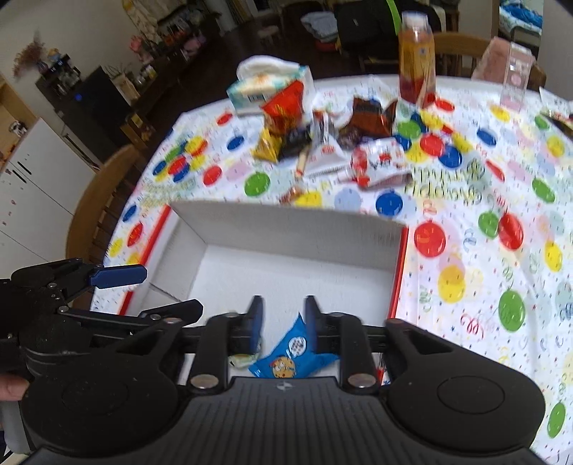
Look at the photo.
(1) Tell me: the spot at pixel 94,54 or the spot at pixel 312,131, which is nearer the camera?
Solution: The spot at pixel 312,131
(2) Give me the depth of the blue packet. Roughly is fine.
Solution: 26 cm
